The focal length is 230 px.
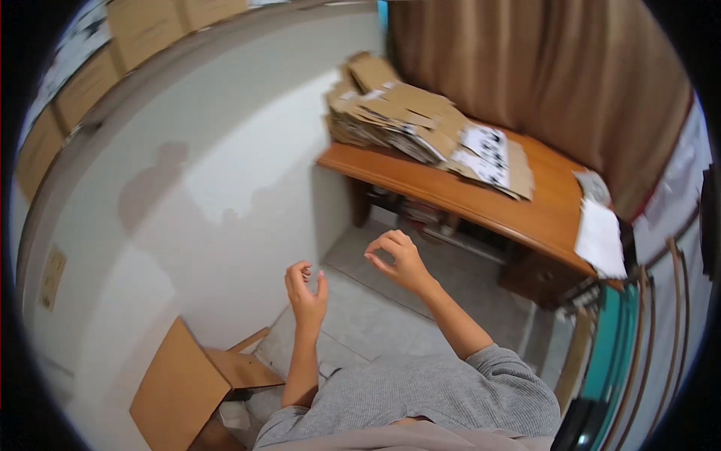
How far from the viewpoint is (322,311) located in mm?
369

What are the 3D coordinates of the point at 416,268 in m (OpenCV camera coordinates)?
(0.083, 0.074, 0.369)

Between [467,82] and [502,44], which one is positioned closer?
[502,44]

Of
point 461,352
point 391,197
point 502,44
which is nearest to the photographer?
point 461,352

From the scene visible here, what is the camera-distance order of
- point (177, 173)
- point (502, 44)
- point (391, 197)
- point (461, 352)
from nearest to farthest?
point (461, 352) < point (177, 173) < point (502, 44) < point (391, 197)

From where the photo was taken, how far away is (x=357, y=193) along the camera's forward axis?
4.863 feet

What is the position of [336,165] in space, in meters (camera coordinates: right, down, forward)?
(-0.138, -0.268, 1.044)

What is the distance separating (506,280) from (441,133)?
99.8 centimetres

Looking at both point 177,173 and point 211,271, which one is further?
point 211,271

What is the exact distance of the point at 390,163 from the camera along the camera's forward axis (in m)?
1.010

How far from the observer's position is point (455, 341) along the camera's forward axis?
37.3 cm

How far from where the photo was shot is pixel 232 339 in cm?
97.0

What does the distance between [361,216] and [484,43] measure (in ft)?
4.400

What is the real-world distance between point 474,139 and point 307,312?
1035 millimetres

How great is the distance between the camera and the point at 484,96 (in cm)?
99.9

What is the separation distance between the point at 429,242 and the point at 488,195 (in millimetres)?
799

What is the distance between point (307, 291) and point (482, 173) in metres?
0.820

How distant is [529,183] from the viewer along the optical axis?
80.4 centimetres

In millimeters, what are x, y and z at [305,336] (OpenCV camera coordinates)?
(-104, 194, 353)

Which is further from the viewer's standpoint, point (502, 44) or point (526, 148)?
point (526, 148)

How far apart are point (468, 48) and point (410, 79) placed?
1.400ft

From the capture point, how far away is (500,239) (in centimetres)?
120.8

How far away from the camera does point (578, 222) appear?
0.675m
